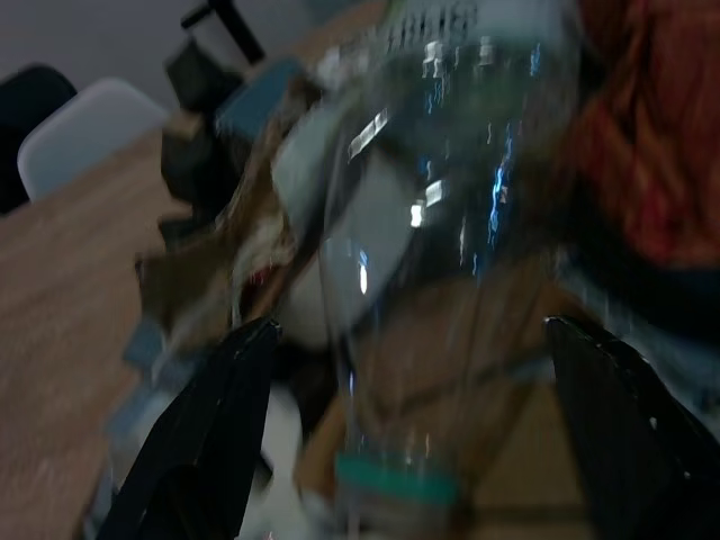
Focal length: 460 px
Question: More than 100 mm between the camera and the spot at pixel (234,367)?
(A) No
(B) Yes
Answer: A

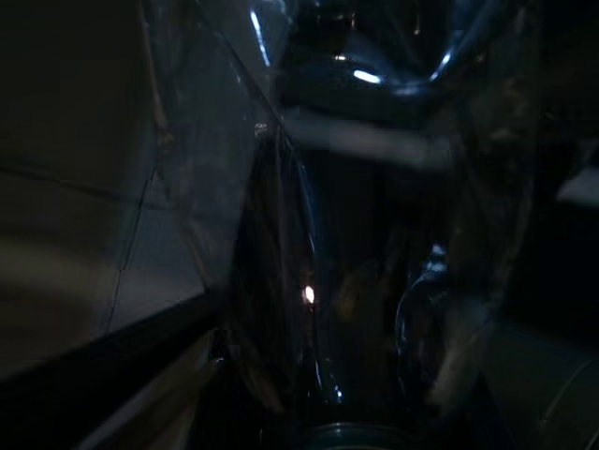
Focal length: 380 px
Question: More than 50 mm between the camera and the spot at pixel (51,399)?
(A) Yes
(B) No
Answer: A

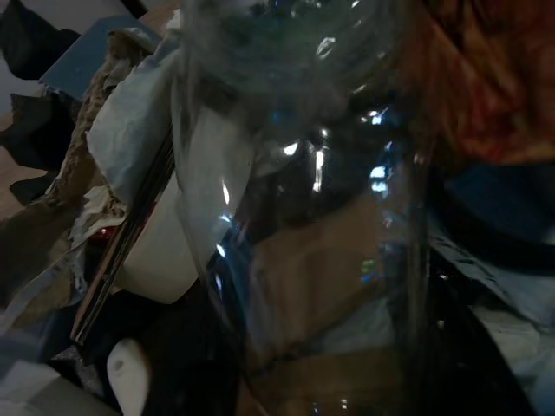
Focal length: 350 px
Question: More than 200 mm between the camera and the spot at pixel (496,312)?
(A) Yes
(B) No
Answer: B

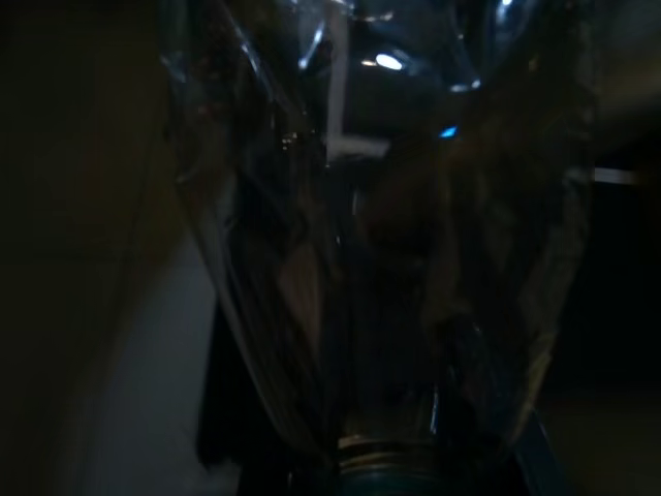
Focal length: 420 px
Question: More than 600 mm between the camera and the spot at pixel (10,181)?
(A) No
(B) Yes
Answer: B

